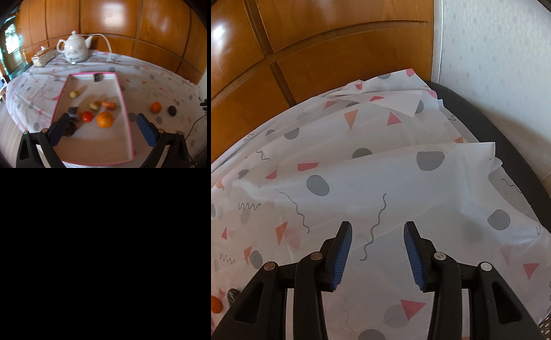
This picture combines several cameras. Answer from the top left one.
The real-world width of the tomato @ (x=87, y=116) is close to 1.2 in.
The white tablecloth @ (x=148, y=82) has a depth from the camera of 13.4 in.
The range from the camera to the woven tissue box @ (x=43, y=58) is 16.3 in.
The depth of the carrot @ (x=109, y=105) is 8.5 in.
